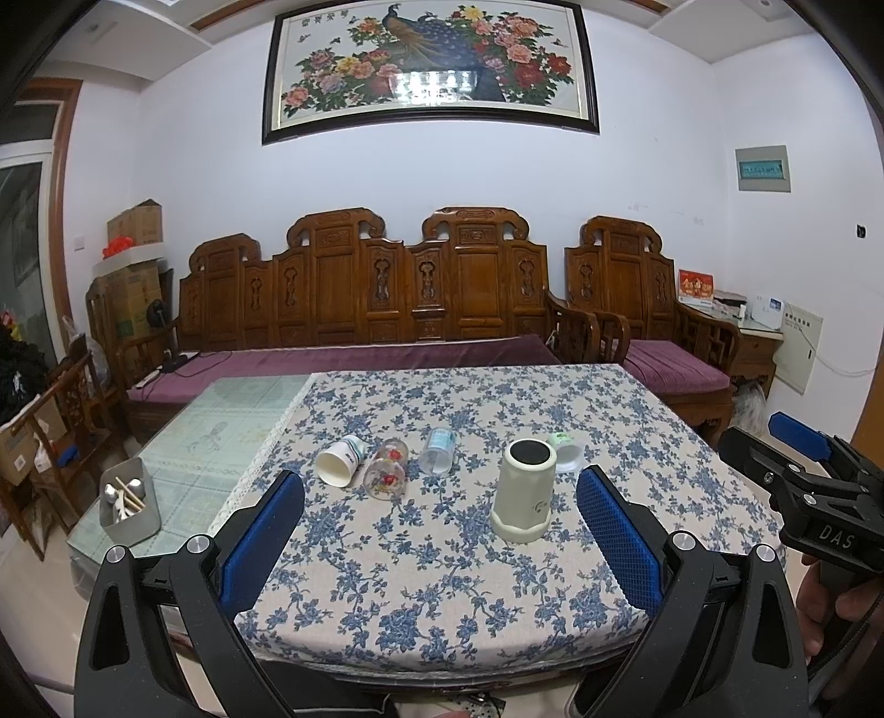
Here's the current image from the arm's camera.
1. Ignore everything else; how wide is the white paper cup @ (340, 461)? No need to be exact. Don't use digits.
Sixty-seven millimetres.
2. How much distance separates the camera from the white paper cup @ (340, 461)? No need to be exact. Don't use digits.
Five hundred forty-one millimetres.
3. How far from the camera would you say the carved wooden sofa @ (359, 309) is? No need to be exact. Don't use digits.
One thousand six hundred forty millimetres.
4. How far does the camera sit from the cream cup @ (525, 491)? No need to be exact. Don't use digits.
Four hundred three millimetres.
